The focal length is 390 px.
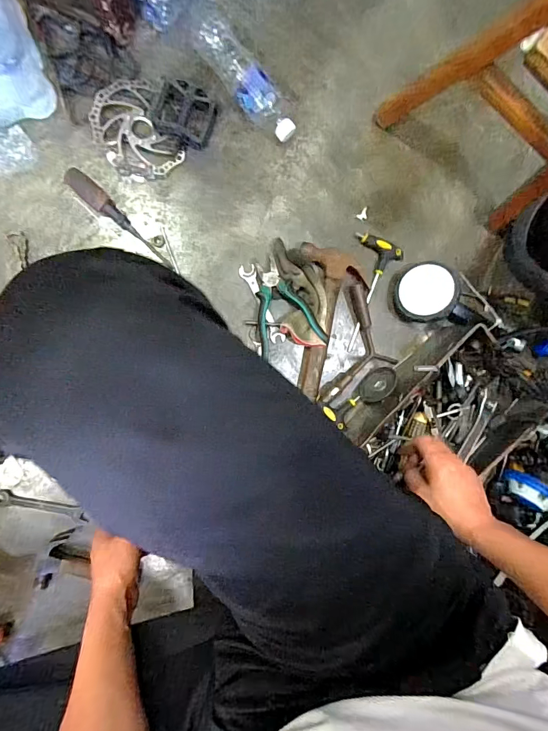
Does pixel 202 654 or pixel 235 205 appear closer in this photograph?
pixel 202 654

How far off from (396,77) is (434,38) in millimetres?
102

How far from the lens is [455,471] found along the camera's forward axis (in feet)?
1.60

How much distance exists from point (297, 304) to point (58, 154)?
465 millimetres

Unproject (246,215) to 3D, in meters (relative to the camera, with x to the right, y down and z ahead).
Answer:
(-0.048, -0.266, 0.690)

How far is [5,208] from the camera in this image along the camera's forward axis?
2.130 feet

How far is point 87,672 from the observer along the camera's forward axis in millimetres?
402

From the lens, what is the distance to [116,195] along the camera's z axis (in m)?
0.66

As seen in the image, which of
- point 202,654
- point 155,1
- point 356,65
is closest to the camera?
point 202,654

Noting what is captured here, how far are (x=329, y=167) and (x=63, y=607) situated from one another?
3.052 feet

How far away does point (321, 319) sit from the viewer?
0.69m

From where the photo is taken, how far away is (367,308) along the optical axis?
0.71 m

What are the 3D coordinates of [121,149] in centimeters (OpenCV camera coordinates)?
(-25.4, -35.9, 64.9)

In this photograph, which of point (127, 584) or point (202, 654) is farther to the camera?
point (127, 584)

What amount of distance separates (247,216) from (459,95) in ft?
1.44

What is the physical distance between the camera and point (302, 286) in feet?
2.25

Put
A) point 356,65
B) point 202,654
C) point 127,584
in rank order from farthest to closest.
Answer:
point 356,65 > point 127,584 > point 202,654

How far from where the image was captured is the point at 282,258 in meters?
0.69

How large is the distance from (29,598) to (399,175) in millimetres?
1010

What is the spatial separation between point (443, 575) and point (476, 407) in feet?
1.63

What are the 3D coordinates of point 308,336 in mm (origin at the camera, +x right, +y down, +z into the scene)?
(60, -52, 692)

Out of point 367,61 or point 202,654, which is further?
point 367,61

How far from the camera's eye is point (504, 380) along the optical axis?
0.73 m
